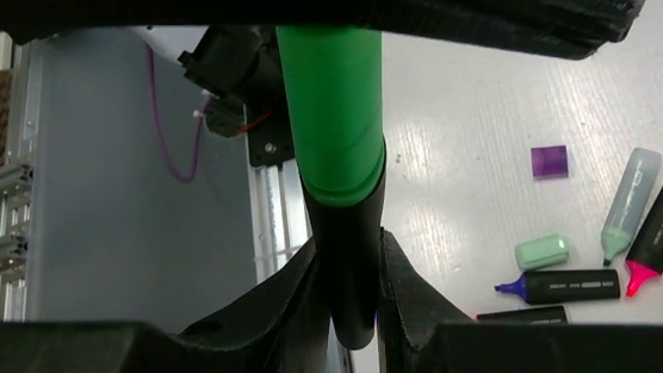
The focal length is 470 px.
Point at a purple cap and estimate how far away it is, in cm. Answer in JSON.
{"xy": [547, 161], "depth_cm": 41.8}
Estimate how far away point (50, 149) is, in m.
0.748
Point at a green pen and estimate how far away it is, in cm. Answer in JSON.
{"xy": [332, 104], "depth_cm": 6.7}
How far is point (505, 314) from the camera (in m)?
0.406
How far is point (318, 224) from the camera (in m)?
0.090
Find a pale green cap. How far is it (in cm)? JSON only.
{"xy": [543, 252], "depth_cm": 40.1}
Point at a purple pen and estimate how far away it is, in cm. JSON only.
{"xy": [564, 285], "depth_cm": 38.8}
